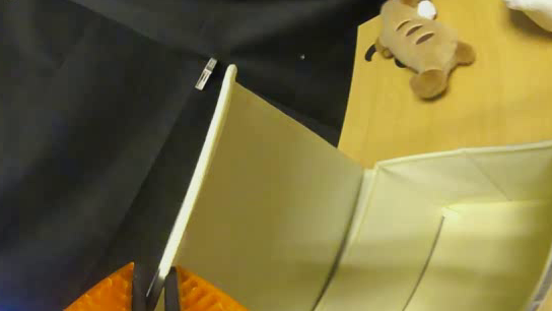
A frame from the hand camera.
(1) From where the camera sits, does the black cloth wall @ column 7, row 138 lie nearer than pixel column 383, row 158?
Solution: nope
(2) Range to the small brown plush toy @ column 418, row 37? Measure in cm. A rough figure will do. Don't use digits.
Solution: forty-eight centimetres
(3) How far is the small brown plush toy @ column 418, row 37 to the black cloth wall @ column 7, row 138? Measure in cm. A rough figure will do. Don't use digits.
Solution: one hundred two centimetres
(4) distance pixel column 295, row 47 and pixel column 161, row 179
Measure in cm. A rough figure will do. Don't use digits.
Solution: sixty centimetres
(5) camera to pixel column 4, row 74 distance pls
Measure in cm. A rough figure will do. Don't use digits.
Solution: seventy-one centimetres
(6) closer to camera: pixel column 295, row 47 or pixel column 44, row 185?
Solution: pixel column 44, row 185
